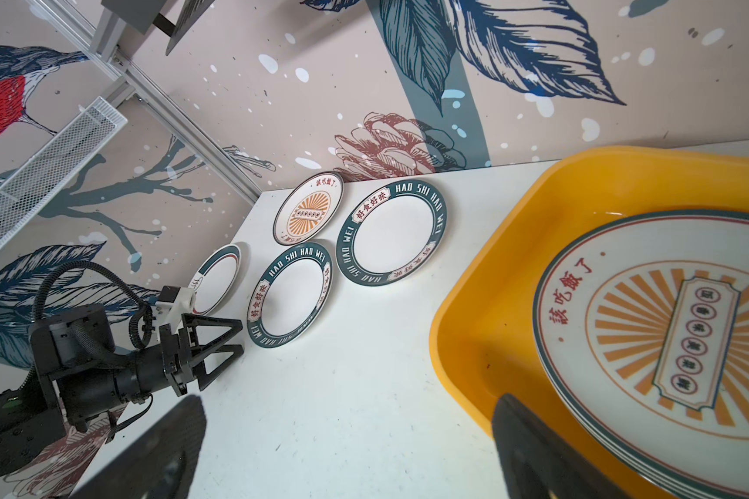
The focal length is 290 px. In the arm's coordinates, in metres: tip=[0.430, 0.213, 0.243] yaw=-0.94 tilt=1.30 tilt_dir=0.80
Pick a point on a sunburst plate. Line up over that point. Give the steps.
Sunburst plate: pixel (665, 342)
Going straight down, the gripper lands at: (497, 490)
Offset right in the image: about 0.142 m
Offset up in the image: about 0.064 m
Image right, in the arm's axes = (cos(yaw), sin(yaw)) = (cos(-0.94), sin(-0.94)) = (0.590, -0.808)
Image up, in the arm's axes = (-sin(yaw), cos(yaw)) = (0.808, 0.590)
Move = offset right * image right + offset up * image up = 0.142 * (0.590, -0.808) + 0.064 * (0.808, 0.590) = (0.135, -0.077) m
Target = tip + move = (0.430, 0.213) + (0.135, -0.077) = (0.565, 0.136) m
Distance to move = sqrt(0.135^2 + (-0.077)^2) = 0.155 m
Already lined up (within 0.02 m)? 0.155 >= 0.02, so no
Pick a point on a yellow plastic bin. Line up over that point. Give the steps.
Yellow plastic bin: pixel (475, 328)
Going straight down, the gripper lands at: (497, 490)
Offset right in the image: about 0.024 m (measured parallel to the ground, though from here the point appears left of the landing spot)
Offset up in the image: about 0.113 m
Image right, in the arm's axes = (cos(yaw), sin(yaw)) = (cos(-0.94), sin(-0.94)) = (0.590, -0.808)
Image up, in the arm's axes = (-sin(yaw), cos(yaw)) = (0.808, 0.590)
Move = offset right * image right + offset up * image up = 0.024 * (0.590, -0.808) + 0.113 * (0.808, 0.590) = (0.105, 0.047) m
Target = tip + move = (0.430, 0.213) + (0.105, 0.047) = (0.535, 0.260) m
Distance to move = sqrt(0.105^2 + 0.047^2) = 0.115 m
Already lined up (within 0.02 m)? 0.115 >= 0.02, so no
